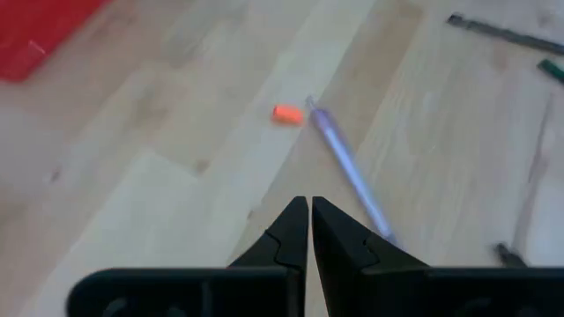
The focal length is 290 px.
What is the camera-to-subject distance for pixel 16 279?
0.176 meters

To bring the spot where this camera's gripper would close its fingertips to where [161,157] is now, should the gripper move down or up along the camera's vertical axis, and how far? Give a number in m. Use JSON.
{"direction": "up", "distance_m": 0.022}

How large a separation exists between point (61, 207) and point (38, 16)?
131mm

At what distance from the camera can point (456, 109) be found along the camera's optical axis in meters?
0.250

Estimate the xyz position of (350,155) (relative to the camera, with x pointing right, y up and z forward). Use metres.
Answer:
(0.052, 0.005, 0.225)

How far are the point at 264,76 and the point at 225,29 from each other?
0.056m

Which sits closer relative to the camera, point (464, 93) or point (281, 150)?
point (281, 150)

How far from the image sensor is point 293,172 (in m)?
0.216

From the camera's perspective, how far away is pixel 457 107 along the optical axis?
250mm

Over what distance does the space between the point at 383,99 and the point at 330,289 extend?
20.0 cm

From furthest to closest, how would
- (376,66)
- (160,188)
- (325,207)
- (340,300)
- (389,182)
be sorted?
(376,66)
(389,182)
(160,188)
(325,207)
(340,300)

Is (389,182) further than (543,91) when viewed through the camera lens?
No

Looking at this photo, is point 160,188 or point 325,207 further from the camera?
point 160,188

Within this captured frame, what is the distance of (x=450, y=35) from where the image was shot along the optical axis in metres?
0.272

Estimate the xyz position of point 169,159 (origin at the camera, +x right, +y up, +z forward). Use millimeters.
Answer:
(-84, 1, 208)

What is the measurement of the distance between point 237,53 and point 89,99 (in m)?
0.119

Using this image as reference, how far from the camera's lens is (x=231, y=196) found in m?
0.205

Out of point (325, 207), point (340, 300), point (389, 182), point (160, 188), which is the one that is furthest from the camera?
point (389, 182)

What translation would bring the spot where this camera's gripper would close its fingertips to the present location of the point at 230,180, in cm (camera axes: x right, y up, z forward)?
(-4.9, 0.6, 9.9)

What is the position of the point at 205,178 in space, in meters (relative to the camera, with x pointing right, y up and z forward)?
(-0.057, -0.012, 0.207)

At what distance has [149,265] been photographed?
187mm

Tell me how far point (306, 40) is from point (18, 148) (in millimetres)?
234

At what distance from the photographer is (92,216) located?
19.1 centimetres

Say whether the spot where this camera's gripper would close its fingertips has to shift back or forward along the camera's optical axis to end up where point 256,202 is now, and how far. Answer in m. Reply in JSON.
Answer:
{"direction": "forward", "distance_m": 0.097}

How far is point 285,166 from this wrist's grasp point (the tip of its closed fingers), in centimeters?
10.8

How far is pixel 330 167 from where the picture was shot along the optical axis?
0.220m

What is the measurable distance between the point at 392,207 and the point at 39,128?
0.266m
